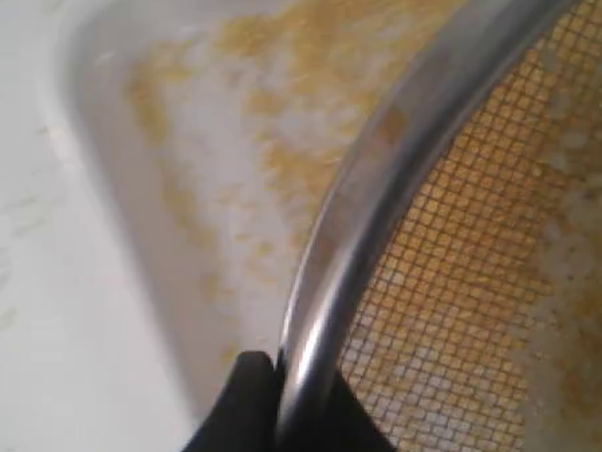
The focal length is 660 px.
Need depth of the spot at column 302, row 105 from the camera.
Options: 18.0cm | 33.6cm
18.0cm
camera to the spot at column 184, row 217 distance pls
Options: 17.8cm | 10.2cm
17.8cm
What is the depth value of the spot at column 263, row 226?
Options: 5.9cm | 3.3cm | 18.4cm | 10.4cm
18.4cm
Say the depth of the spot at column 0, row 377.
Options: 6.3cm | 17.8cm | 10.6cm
17.8cm
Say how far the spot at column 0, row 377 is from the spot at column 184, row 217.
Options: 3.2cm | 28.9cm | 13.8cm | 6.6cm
6.6cm
